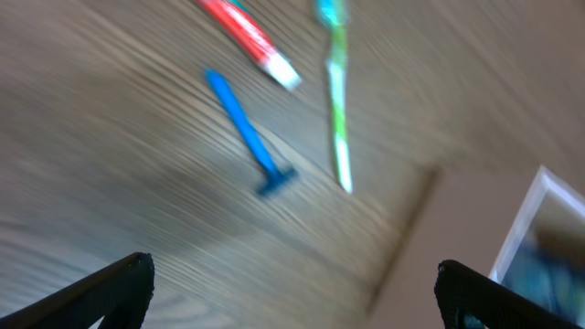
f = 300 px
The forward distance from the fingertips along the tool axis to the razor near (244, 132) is 165 mm.
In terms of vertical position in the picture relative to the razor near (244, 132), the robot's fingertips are further down.
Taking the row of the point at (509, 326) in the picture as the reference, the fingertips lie above it.
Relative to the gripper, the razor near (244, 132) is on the left.
